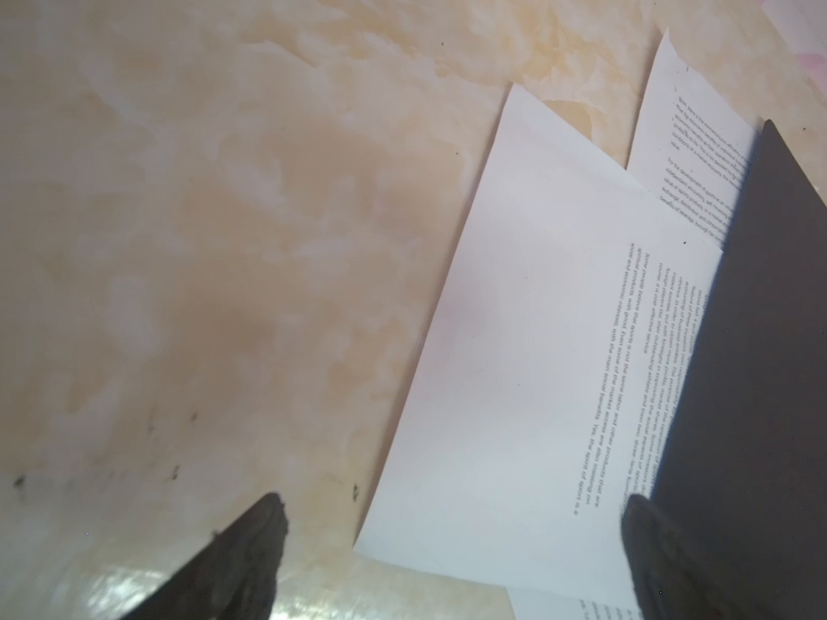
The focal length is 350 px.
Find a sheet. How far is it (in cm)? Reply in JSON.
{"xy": [538, 413], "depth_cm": 16.9}
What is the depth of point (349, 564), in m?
0.131
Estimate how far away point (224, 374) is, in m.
0.120
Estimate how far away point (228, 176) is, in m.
0.126
